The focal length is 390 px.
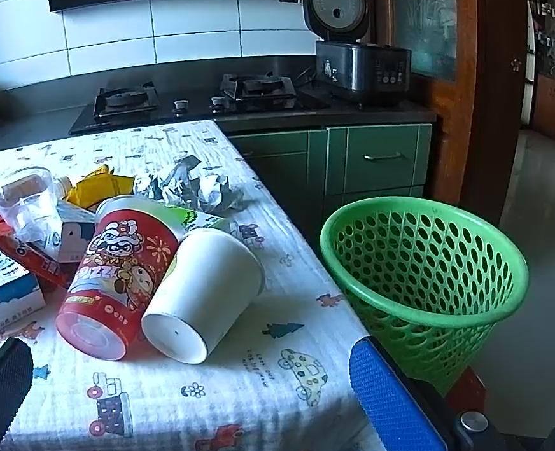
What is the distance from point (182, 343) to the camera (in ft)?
0.82

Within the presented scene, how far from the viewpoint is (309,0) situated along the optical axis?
3.940 ft

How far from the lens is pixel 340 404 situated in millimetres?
250

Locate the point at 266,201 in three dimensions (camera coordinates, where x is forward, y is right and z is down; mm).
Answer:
(505, -14, -30)

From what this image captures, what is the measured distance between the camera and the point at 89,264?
0.26m

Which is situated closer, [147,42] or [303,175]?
[303,175]

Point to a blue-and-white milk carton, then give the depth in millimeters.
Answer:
(0, 285), 262 millimeters

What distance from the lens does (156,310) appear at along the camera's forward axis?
9.49 inches

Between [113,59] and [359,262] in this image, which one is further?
[113,59]

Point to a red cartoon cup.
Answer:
(119, 282)

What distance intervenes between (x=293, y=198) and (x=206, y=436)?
37.16 inches

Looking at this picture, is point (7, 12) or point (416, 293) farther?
point (7, 12)

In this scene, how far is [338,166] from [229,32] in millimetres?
686

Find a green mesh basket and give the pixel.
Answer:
[424, 282]

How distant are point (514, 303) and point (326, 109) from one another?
0.87 m

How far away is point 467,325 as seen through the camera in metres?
0.33

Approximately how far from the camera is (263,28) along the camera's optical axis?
4.547 ft

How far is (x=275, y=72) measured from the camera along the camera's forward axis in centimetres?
146.5

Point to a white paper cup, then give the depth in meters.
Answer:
[203, 290], 0.258 meters

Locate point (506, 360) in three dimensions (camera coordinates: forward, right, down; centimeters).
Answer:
(121.5, 88.1, 47.6)

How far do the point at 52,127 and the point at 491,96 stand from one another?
134.4 centimetres
